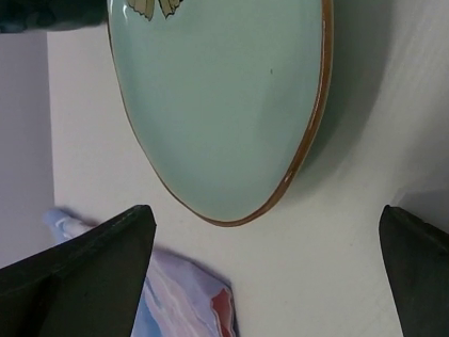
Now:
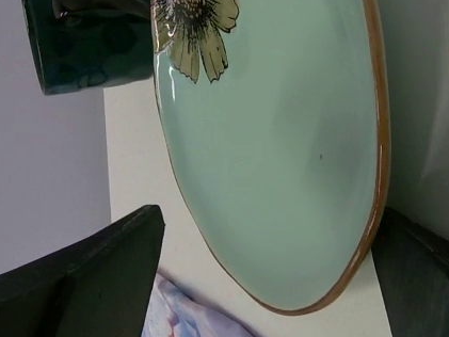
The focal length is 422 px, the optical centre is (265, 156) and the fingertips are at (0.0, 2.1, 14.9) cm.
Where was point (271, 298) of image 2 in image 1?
[218, 213]
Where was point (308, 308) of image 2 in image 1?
[254, 214]
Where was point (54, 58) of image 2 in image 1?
out of view
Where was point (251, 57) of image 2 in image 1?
out of view
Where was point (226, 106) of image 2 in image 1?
[181, 40]
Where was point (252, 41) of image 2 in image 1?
out of view
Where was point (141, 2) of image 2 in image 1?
out of view
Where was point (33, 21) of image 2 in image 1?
out of view
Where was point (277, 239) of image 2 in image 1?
[226, 161]
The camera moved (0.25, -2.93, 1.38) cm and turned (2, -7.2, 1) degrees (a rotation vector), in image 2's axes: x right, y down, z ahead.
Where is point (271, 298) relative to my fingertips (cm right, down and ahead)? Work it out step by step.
In image 1: (218, 213)
Lens distortion: small
Corrected for the turn = (218, 213) rotated by (-2, 7.2, -1) degrees = (272, 228)
Parallax in y = 228 - 298 = -70 px
Pixels from centre = 228 - 156 = 72 px
Depth = (focal length · move down - pixels from centre · move ahead) / parallax = (422 · (-2.93) - 72 · 1.38) / (-70) = (-1236.46 - 99.36) / (-70) = -1335.82 / (-70) = 19.1 cm
Right of the camera = (x - centre x) · depth / focal length = (271 - 265) · 19.1 / 422 = 0.3 cm
Down from the camera = (y - centre y) · depth / focal length = (298 - 156) · 19.1 / 422 = 6.4 cm
Offset = (right, down, depth) - fingertips = (0.3, 6.4, 19.1) - (0.0, 2.1, 14.9) = (0.3, 4.3, 4.2) cm
If I closed now, would that point be between the fingertips? no
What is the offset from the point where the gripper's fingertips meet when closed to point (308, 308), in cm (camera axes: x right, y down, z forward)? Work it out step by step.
In image 1: (254, 214)
Lens distortion: small
Corrected for the turn = (254, 214) rotated by (-2, 7.2, -1) degrees = (308, 229)
Parallax in y = 229 - 308 = -79 px
Pixels from centre = 229 - 156 = 73 px
Depth = (focal length · move down - pixels from centre · move ahead) / parallax = (422 · (-2.93) - 73 · 1.38) / (-79) = (-1236.46 - 100.74) / (-79) = -1337.2 / (-79) = 16.9 cm
Right of the camera = (x - centre x) · depth / focal length = (308 - 265) · 16.9 / 422 = 1.7 cm
Down from the camera = (y - centre y) · depth / focal length = (308 - 156) · 16.9 / 422 = 6.1 cm
Offset = (right, down, depth) - fingertips = (1.7, 6.1, 16.9) - (0.0, 2.1, 14.9) = (1.7, 4.0, 2.0) cm
If I closed now, would that point be between the fingertips? no
